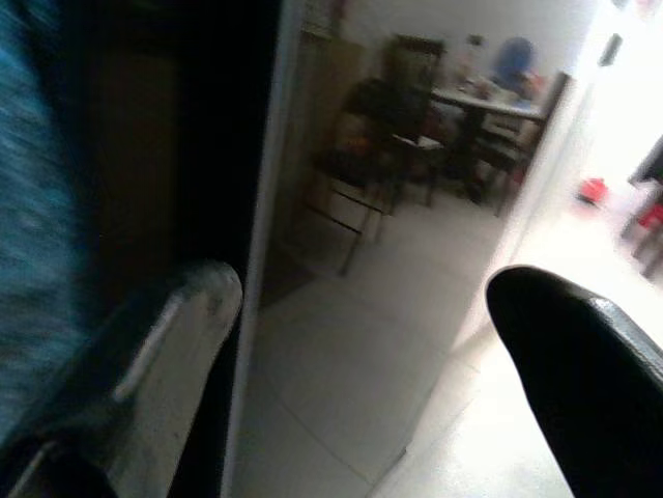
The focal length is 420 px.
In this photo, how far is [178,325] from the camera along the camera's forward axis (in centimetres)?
7.0

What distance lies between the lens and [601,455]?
0.07 meters

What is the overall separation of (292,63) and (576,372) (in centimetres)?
13.8

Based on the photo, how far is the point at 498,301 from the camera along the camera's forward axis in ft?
0.32

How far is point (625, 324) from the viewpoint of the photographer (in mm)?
68

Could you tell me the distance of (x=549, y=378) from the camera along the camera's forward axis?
79 mm

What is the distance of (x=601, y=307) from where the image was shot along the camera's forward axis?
0.230 feet

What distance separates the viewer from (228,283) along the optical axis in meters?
0.10

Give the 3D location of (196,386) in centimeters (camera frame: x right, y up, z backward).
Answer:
(-2.6, -2.7, -8.2)

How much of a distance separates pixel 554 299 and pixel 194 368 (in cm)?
7.0

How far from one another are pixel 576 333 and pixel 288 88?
0.13 metres

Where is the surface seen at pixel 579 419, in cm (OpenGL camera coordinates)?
(4.3, -2.9, -7.1)

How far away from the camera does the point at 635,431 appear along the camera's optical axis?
2.39 inches

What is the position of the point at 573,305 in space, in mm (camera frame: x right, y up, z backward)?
(44, -10, -74)

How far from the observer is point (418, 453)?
0.89 m

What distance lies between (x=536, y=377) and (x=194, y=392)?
2.69 inches
